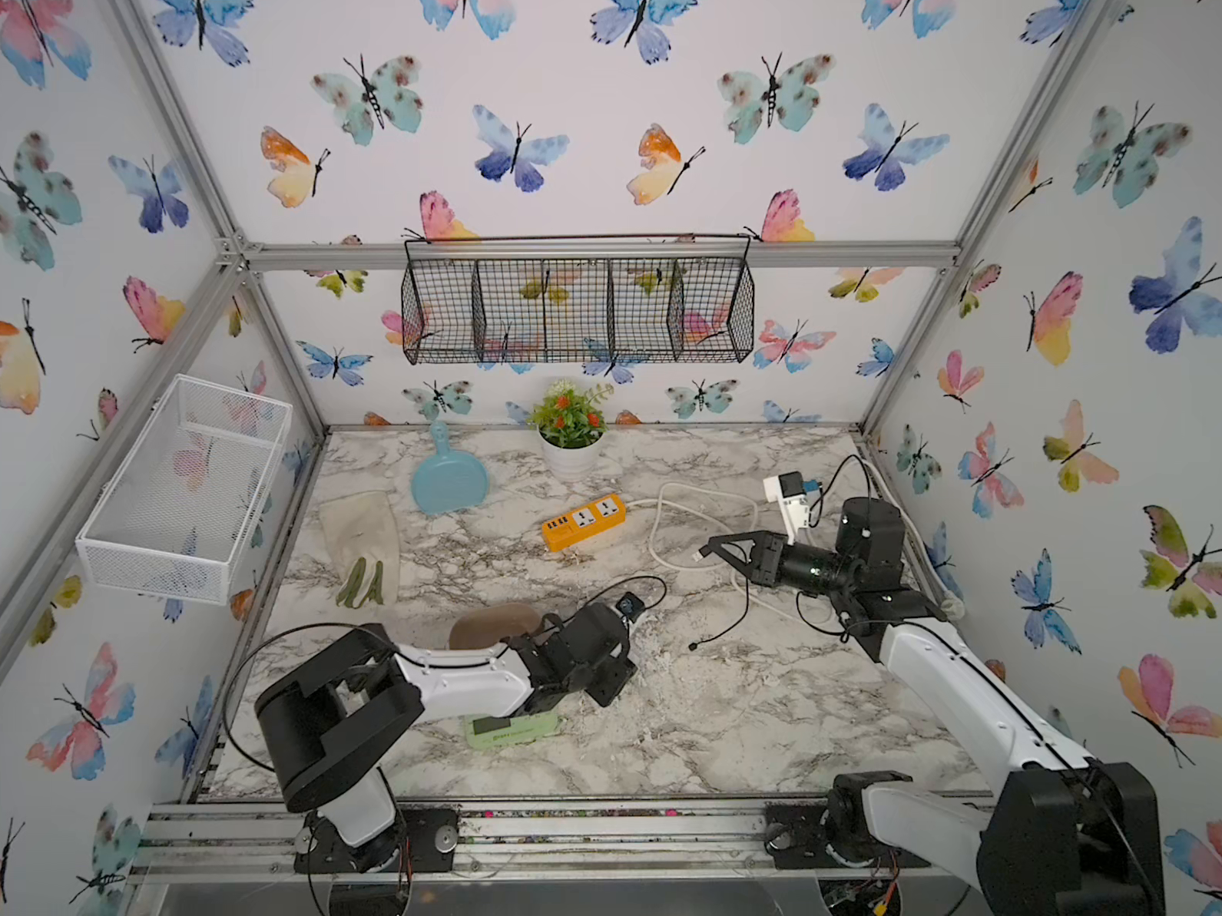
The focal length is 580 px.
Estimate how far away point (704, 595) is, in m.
0.986
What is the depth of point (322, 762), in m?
0.447
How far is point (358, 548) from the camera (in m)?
1.021
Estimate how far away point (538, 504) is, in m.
1.114
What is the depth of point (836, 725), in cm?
85.0
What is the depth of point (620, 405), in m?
1.229
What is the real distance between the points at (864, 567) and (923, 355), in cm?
65.9
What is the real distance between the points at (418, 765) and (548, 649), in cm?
30.0
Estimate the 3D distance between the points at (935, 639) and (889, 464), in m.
0.768
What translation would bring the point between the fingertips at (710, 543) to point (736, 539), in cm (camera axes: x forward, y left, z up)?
-2.6, -2.9, 0.8
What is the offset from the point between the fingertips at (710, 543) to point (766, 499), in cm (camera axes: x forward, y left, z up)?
-4.2, -6.2, 6.0
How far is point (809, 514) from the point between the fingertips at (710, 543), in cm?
13.1
